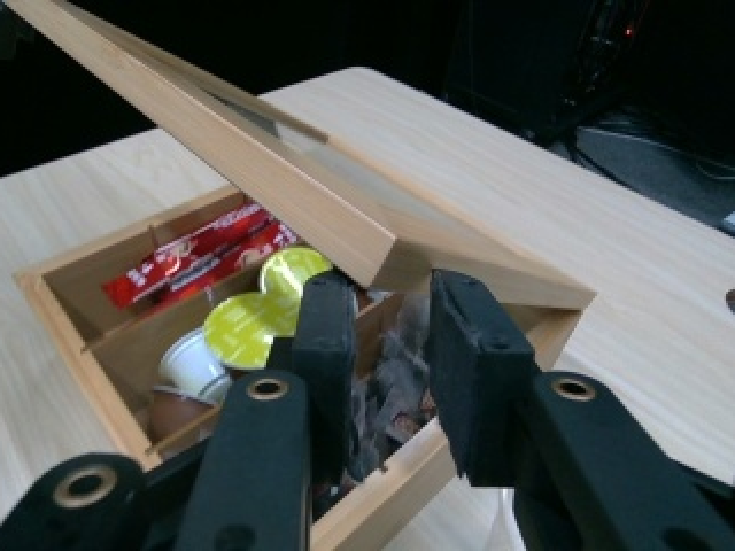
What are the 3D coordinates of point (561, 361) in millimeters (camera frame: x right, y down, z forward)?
(135, 60, 353)

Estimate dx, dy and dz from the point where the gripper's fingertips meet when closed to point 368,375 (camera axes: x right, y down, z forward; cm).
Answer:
(-0.3, 5.5, 19.4)

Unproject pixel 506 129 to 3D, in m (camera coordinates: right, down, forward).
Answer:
(0.502, -0.528, 1.827)

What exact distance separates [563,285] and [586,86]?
1952 millimetres

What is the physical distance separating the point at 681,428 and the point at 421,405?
0.184m

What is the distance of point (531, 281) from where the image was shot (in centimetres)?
20.5

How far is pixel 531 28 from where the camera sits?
1.588 m

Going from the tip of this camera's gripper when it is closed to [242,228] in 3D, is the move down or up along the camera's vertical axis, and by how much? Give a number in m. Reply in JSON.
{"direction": "up", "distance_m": 0.036}

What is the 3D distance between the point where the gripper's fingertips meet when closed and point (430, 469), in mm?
144

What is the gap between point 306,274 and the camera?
293 millimetres

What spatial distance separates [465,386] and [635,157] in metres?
2.124

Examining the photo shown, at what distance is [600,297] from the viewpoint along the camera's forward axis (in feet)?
1.325

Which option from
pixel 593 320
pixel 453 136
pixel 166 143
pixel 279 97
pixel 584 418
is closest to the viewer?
pixel 584 418

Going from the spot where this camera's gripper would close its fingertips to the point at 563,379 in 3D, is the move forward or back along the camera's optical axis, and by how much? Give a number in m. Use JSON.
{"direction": "back", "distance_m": 0.041}

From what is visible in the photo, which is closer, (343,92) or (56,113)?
(343,92)

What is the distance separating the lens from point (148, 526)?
0.061 meters

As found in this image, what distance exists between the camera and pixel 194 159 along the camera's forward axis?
1.651ft

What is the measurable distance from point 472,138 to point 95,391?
1.571 feet

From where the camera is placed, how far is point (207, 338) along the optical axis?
0.793 feet

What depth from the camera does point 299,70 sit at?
1.267m

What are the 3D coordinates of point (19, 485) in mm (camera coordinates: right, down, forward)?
(-189, 114, 261)

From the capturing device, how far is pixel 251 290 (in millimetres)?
292

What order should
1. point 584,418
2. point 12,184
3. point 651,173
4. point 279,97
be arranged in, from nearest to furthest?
point 584,418 → point 12,184 → point 279,97 → point 651,173

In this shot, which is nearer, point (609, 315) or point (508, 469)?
point (508, 469)

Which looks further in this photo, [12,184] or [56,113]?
[56,113]

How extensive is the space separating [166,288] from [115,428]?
9.4 centimetres

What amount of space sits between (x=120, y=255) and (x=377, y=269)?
9.97 inches
